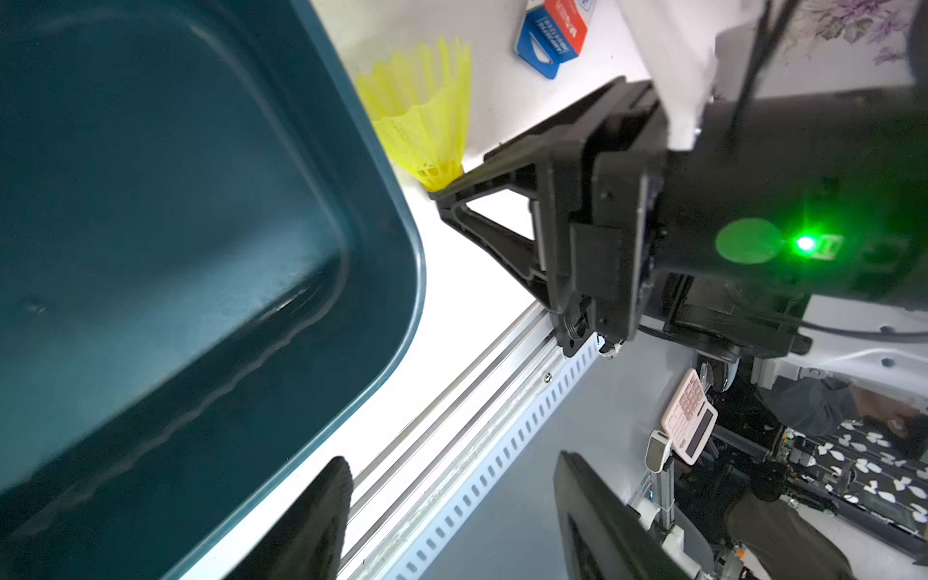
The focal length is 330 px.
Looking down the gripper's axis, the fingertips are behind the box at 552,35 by 203 mm.
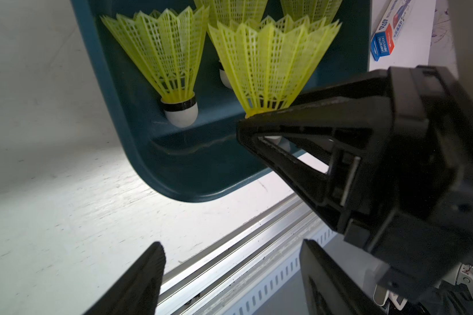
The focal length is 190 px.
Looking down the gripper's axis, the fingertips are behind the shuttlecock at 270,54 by 55 mm.
